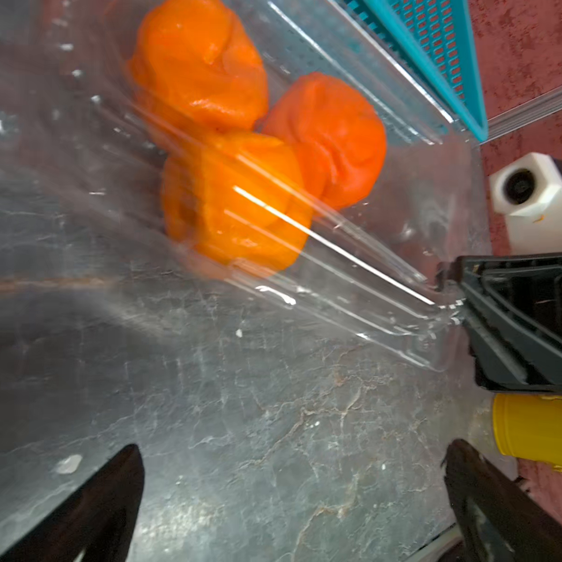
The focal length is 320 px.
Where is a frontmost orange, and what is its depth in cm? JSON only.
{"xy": [197, 69], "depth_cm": 13.8}
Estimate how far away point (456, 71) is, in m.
0.353
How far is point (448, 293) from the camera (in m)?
0.158
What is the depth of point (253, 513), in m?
0.193
